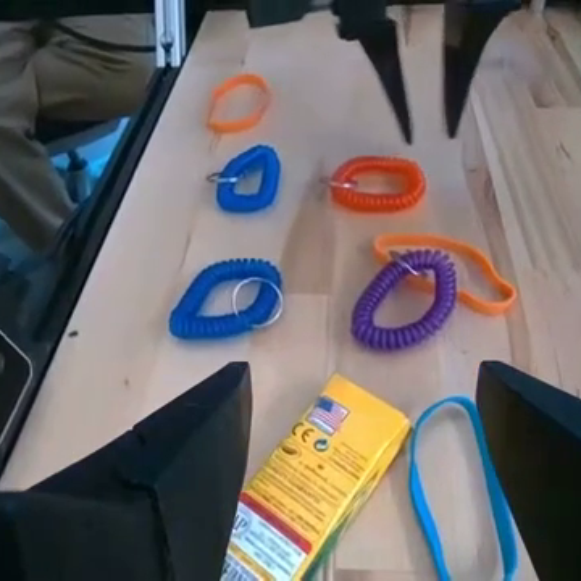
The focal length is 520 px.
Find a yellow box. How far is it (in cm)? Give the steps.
Location: (313, 473)
Edges: (265, 462), (346, 521)
Span in pixels = √((346 − 265)² + (521 − 462)²) = 100 px
Physical span ≈ 3.6 cm
Distance from the camera = focal length × physical span / span in pixels = 520 × 3.6 / 100 = 18.7 cm
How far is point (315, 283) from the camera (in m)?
0.272
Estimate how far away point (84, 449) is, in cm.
21.8
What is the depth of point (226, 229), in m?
0.302
